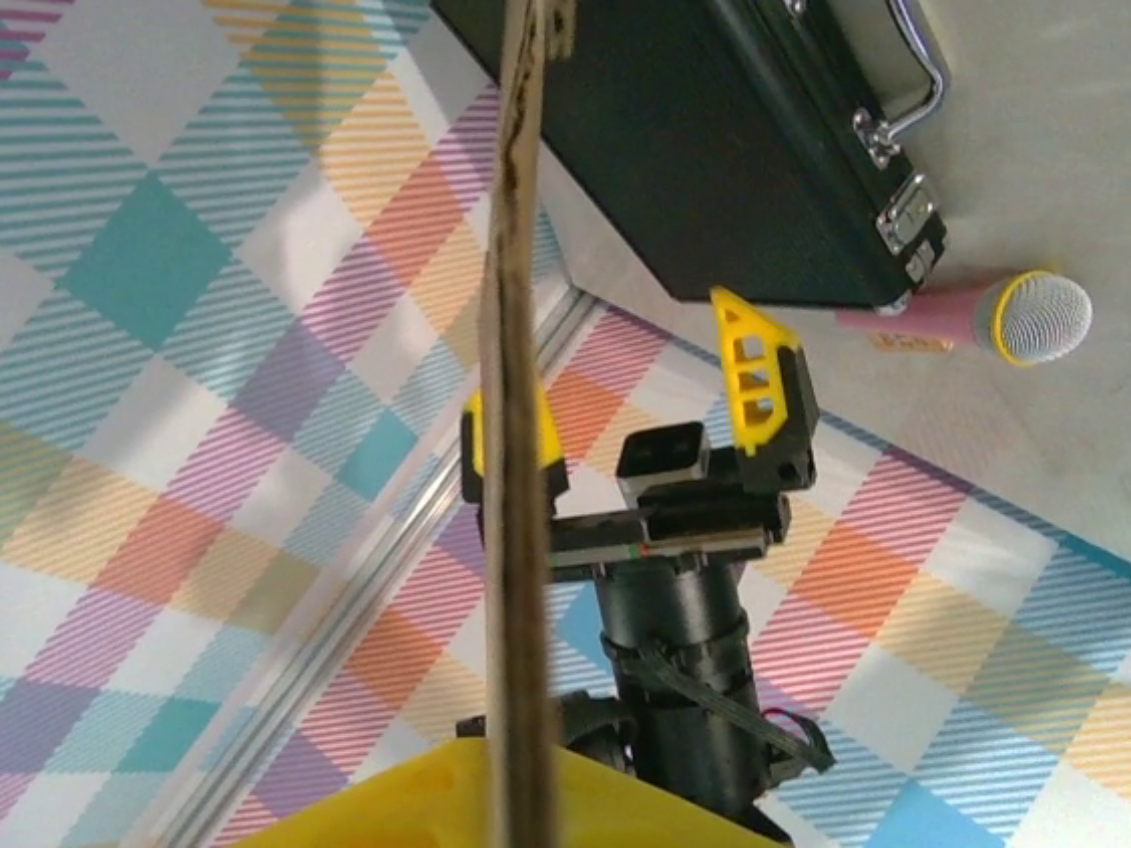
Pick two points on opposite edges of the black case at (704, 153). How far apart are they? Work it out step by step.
Physical span: about 21.9 cm
Endpoints: (555, 153), (902, 153)
Apparent span = 902 - 555 = 347 px
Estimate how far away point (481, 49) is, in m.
0.490
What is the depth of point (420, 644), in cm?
89.3
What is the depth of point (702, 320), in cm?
77.9
